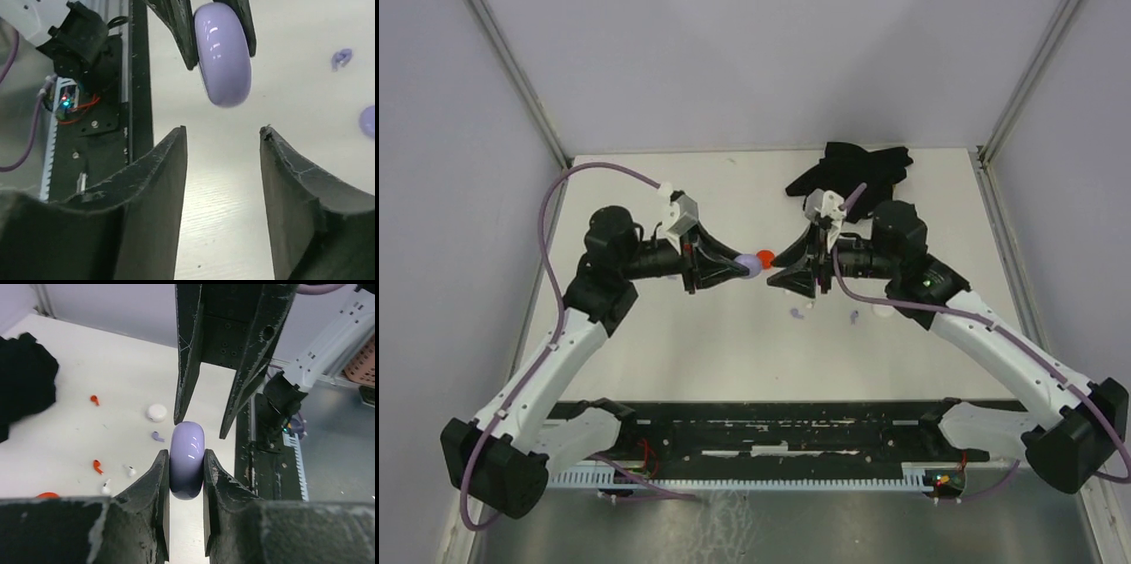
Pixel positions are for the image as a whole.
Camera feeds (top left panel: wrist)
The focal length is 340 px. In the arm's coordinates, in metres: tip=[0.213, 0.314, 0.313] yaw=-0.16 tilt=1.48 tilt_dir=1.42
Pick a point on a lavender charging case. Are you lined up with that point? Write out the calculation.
Lavender charging case: at (223, 56)
Spot straight below the gripper: (253, 247)
Error right in the image ≈ 0.003 m
Error up in the image ≈ 0.020 m
Image right, in the arm's axes = (cos(yaw), sin(yaw)) = (cos(-0.16), sin(-0.16)) = (0.987, -0.159)
Image up, in the arm's axes = (-sin(yaw), cos(yaw)) = (0.159, 0.987)
Move = error right × image right + error up × image up = 0.003 × (0.987, -0.159) + 0.020 × (0.159, 0.987) = (0.006, 0.019) m
New position = tip + move = (0.213, 0.314) + (0.006, 0.019) = (0.219, 0.333) m
Distance to move = √(0.006² + 0.019²) = 0.01992 m
Lined up (within 0.02 m)? 0.01992 < 0.02, so yes
